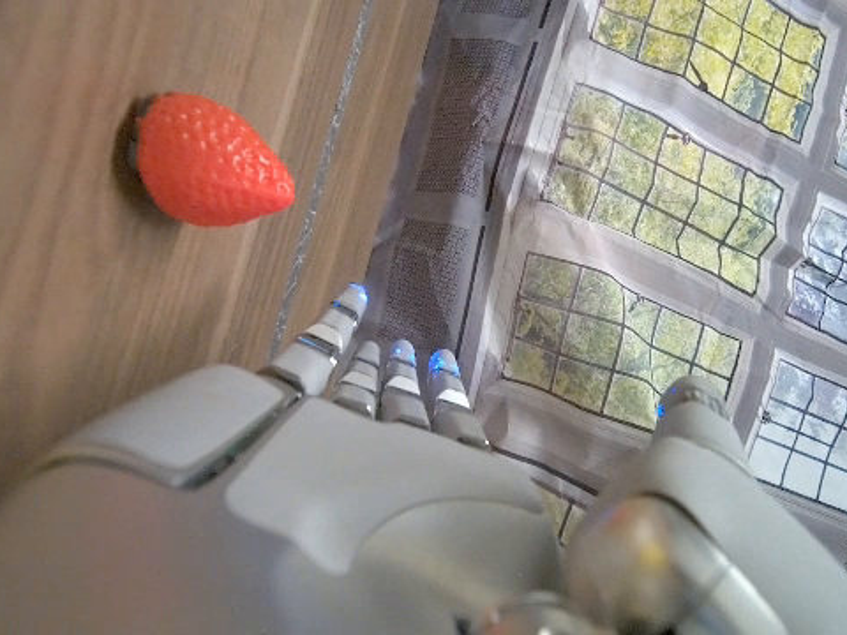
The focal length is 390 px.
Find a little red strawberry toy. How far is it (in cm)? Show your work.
Location: (209, 159)
Edge pixels: (154, 204), (248, 123)
Apparent size = sqrt((248 - 154)^2 + (204 - 123)^2) = 124 px
Physical size ≈ 4.2 cm
Depth = focal length * physical size / apparent size = 390 * 4.2 / 124 = 13.2 cm
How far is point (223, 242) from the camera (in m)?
0.199
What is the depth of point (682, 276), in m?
0.543
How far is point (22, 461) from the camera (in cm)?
12.3
